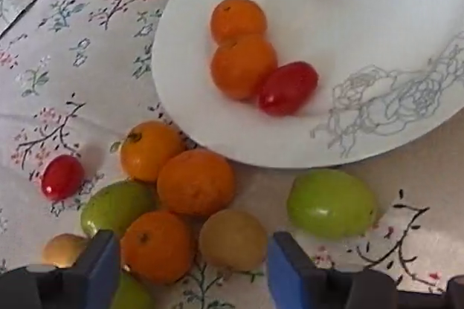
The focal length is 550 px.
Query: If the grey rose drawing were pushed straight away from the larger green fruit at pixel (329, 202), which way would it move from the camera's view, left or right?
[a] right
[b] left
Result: a
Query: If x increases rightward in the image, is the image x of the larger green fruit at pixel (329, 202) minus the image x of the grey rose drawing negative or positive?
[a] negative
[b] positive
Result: a
